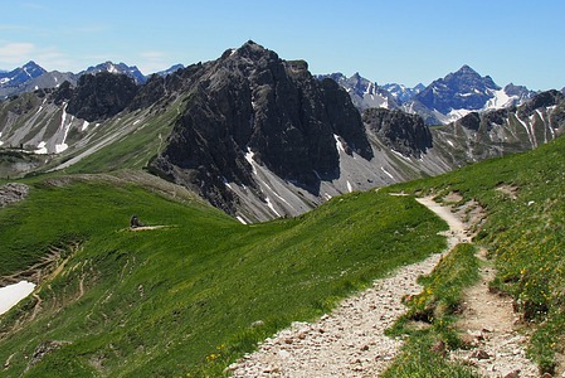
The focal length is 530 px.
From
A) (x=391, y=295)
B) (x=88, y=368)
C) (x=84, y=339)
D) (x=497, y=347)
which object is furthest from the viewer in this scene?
(x=84, y=339)

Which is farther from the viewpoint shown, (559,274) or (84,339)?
(84,339)

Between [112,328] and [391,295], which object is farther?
[112,328]

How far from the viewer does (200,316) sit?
3209 cm

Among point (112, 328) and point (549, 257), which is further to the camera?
point (112, 328)

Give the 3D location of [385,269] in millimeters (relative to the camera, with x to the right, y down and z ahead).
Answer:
(5214, 4072, 27139)

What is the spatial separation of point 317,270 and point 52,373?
718 inches

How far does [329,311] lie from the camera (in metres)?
21.2

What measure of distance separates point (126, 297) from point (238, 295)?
23.0 meters

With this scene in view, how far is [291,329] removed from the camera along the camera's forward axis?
19.4 meters

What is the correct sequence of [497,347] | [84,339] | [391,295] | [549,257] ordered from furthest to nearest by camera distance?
[84,339]
[391,295]
[549,257]
[497,347]

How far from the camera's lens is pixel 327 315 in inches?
822

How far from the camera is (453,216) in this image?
40.7m

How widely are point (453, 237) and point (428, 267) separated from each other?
6489 mm

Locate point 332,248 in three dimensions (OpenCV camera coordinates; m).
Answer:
(3.35, 4.03, 35.67)

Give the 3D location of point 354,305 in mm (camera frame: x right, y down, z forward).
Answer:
(2937, 4814, 21982)

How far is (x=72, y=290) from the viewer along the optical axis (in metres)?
63.4

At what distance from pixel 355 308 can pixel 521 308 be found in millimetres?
6421

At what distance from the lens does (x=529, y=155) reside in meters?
54.5

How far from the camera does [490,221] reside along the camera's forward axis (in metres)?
34.1

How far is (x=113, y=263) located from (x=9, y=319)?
13293mm

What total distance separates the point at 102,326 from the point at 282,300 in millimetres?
26042

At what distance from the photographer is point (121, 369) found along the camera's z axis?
27466mm
